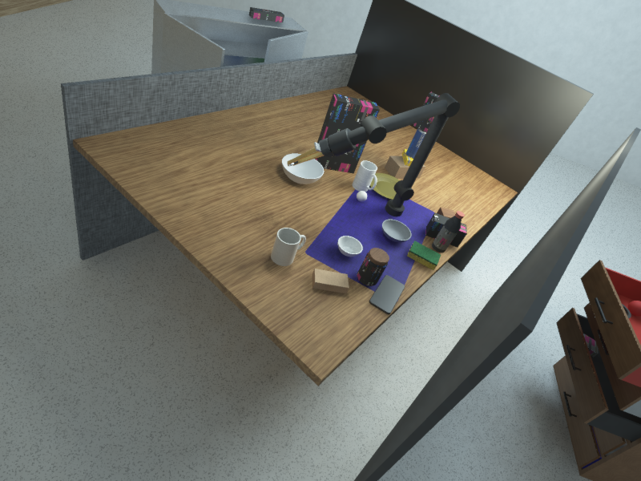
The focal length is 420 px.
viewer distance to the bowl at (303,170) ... 174 centimeters
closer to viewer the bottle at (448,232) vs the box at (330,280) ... the box
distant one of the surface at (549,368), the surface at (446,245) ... the surface at (549,368)
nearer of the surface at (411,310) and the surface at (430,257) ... the surface at (430,257)
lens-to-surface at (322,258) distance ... 139 centimeters
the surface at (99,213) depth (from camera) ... 176 centimeters
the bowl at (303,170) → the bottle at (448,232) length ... 63 centimeters
